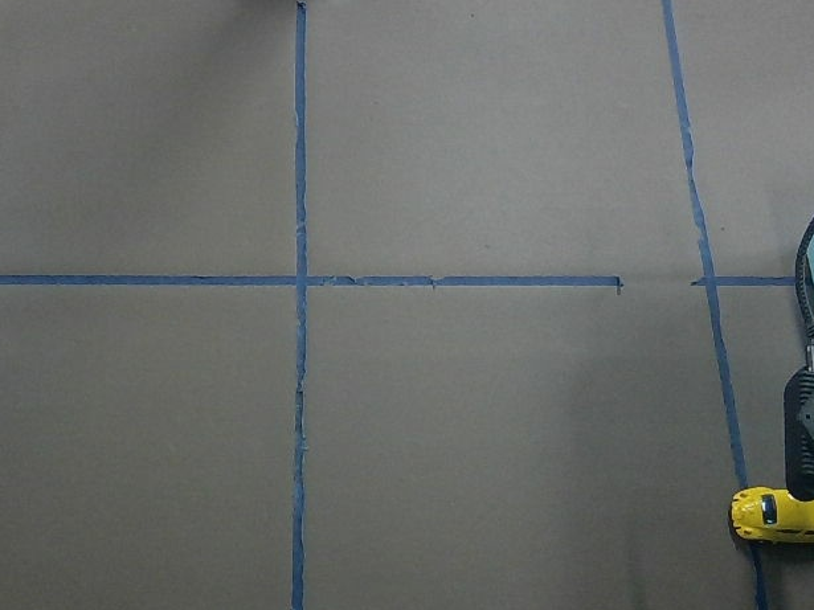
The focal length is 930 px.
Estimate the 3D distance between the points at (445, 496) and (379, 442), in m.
0.077
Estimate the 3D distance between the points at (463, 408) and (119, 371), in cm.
32.1
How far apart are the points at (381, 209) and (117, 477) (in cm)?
36.9
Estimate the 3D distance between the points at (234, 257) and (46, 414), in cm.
23.3
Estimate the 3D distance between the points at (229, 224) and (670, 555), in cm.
51.6
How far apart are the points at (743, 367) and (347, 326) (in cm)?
37.2
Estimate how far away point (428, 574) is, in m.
0.797
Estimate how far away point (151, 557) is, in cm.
80.3
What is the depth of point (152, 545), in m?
0.807
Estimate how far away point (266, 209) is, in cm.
92.9
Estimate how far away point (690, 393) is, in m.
0.860
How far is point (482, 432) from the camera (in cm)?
84.5
